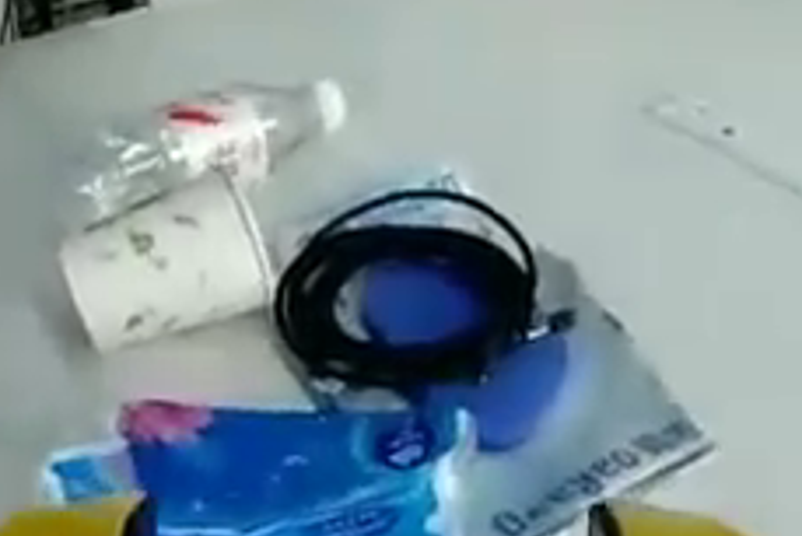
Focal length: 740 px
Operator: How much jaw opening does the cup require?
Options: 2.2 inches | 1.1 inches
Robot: 2.2 inches
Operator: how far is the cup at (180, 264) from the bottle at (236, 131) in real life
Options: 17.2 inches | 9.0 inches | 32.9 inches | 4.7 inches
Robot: 4.7 inches
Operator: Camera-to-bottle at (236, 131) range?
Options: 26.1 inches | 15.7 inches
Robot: 15.7 inches
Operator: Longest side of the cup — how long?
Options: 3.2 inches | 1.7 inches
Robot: 3.2 inches
